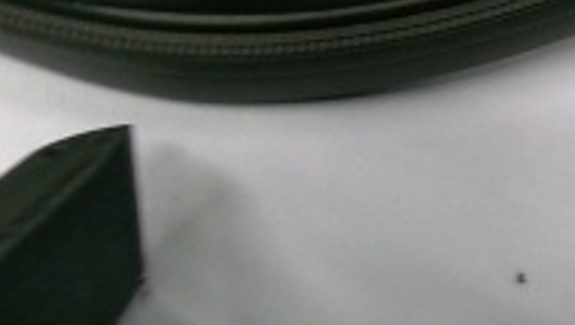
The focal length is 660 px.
Pixel 53,77 sits 13.7cm from the camera.
In camera coordinates, pixel 266,16 has a depth of 11.0cm.
The camera sees pixel 409,110 at a depth of 12.6cm.
The distance from pixel 202,256 to pixel 50,168 is 4.4cm.
Pixel 409,110 and pixel 543,232 are 3.4cm apart.
Checking pixel 50,168 against pixel 202,256, the one with less depth is pixel 50,168.
The image puts pixel 278,180 at a depth of 12.5cm.
The depth at pixel 543,232 is 11.5cm.
